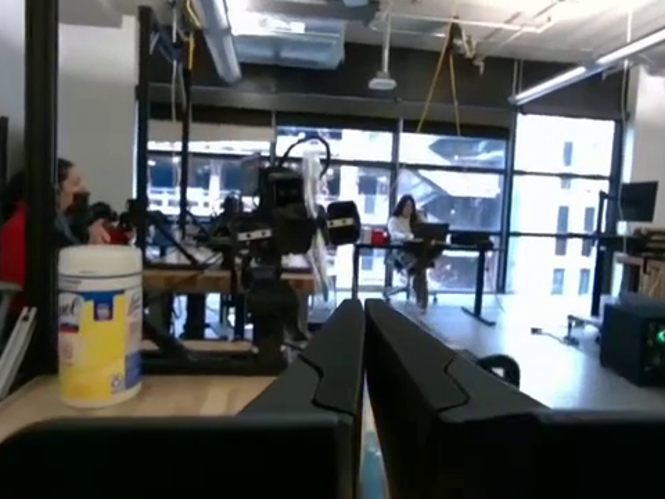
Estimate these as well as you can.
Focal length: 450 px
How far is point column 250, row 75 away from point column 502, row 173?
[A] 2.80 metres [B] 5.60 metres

[A]

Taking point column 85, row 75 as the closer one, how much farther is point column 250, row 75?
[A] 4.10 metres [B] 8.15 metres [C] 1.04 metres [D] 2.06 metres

[C]

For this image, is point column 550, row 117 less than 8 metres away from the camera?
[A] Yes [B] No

[A]

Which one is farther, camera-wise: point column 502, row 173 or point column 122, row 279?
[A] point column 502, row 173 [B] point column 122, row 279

[A]

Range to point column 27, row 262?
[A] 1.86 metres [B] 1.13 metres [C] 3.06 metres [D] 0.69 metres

[D]

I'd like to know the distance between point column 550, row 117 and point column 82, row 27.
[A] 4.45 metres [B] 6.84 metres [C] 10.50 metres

[A]

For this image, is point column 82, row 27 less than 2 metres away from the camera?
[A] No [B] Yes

[A]

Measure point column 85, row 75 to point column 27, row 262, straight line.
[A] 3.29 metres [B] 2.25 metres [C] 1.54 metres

[A]

